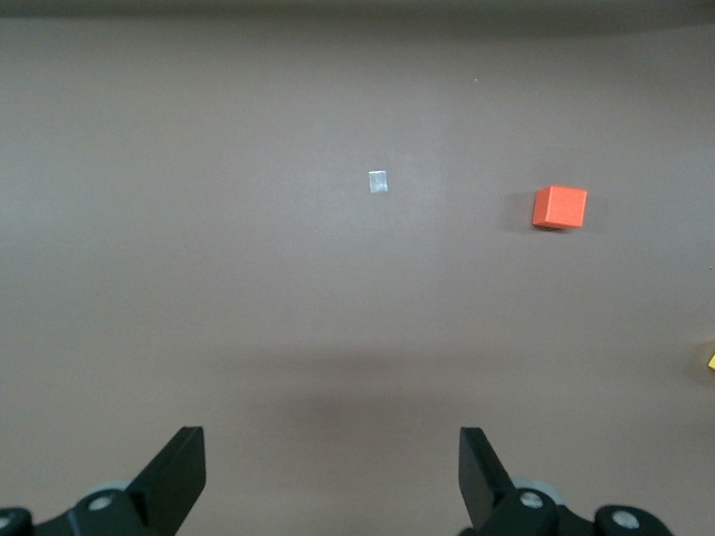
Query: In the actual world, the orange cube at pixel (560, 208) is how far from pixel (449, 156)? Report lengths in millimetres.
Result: I'd say 162 mm.
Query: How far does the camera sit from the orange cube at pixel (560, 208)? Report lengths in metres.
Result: It's 0.555 m away.
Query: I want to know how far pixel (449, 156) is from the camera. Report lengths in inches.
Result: 23.8 in.
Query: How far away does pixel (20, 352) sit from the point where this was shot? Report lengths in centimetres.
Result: I'd estimate 62.7 cm.
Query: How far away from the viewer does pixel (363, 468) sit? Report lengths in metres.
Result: The camera is 0.629 m from pixel (363, 468).
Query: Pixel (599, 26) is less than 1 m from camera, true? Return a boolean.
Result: true
